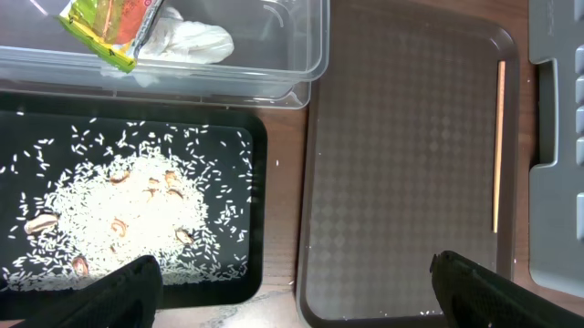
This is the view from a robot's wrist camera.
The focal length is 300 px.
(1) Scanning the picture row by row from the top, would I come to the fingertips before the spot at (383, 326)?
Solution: Yes.
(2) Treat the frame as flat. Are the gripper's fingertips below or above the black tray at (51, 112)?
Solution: The gripper's fingertips appear below the black tray at (51, 112) in the frame.
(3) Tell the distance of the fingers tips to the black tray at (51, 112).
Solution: The fingertips are 312 mm from the black tray at (51, 112).
